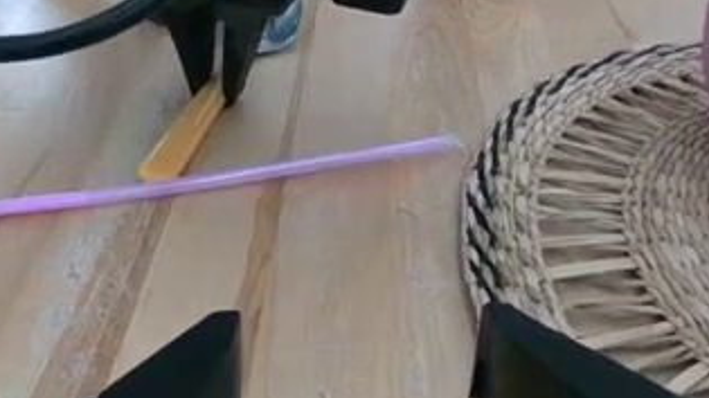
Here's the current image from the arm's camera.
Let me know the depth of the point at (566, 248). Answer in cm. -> 29.6
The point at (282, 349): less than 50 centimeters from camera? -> yes
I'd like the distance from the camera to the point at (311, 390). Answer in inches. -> 9.5
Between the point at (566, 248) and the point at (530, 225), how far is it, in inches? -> 0.7
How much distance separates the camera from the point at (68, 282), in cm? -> 27.4
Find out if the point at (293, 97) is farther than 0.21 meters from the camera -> yes
